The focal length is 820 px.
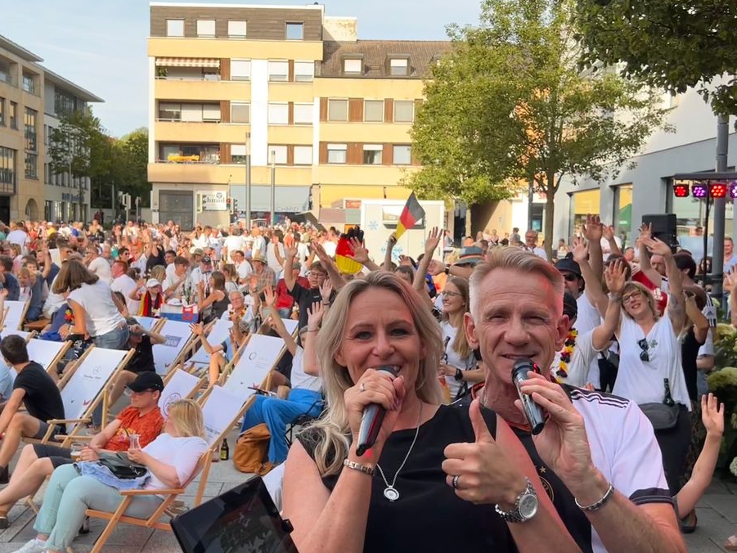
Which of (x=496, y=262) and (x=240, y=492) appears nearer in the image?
(x=240, y=492)

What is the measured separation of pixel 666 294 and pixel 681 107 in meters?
17.7

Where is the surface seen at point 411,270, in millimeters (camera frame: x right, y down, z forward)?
(458, -67, 8936)

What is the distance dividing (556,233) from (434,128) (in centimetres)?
847

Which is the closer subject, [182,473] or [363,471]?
[363,471]

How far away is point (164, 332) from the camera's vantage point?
10493 millimetres

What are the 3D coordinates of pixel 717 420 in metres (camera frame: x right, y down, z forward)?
(1.46, 0.60, 3.51)

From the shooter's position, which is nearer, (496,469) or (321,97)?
(496,469)

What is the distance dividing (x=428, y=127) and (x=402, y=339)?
35.6 meters

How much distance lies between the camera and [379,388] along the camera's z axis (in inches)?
62.5

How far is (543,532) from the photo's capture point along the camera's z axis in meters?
1.59

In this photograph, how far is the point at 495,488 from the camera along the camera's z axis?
150 centimetres

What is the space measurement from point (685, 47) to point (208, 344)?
5519 mm

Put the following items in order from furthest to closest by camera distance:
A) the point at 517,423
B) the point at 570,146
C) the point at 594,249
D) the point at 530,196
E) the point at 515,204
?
the point at 515,204 → the point at 530,196 → the point at 570,146 → the point at 594,249 → the point at 517,423

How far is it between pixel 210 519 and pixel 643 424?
3.33 feet

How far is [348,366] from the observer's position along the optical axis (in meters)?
2.10

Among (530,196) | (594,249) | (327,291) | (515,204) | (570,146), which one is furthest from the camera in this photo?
(515,204)

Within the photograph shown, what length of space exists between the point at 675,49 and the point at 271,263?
43.8 ft

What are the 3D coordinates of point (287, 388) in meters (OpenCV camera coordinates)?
(-0.83, 1.14, 8.31)

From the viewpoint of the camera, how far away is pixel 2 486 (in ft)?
21.8

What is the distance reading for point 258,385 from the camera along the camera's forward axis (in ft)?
26.5

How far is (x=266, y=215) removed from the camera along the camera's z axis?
5342cm

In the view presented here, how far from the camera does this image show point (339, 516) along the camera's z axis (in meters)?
1.61
